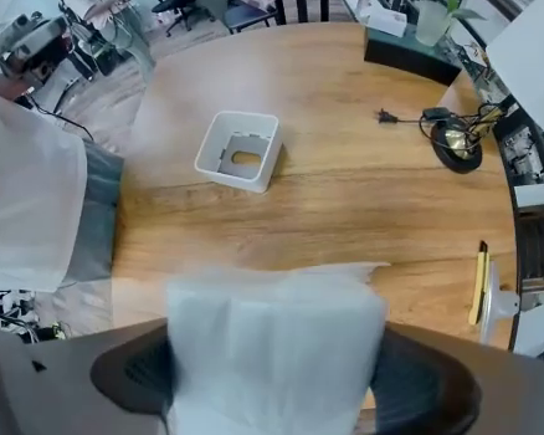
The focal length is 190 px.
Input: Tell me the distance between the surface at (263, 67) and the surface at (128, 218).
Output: Close to 52.0 cm.
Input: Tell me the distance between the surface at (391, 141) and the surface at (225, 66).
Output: Close to 47.7 cm.
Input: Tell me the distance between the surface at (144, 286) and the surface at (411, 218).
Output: Close to 58.4 cm.
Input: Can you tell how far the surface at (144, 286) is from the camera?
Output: 37.7 cm from the camera.
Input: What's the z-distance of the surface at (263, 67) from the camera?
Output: Roughly 42.4 cm from the viewpoint.
